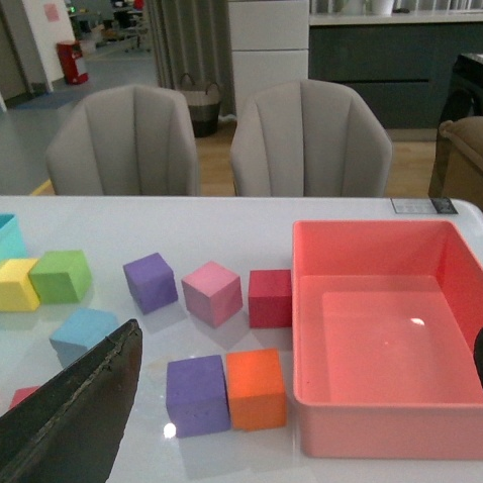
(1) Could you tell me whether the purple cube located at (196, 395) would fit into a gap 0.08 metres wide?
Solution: yes
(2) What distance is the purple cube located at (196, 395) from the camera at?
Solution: around 41.8 centimetres
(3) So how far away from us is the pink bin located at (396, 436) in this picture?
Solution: around 38.7 centimetres
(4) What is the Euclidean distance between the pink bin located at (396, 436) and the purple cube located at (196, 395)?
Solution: around 20.4 centimetres
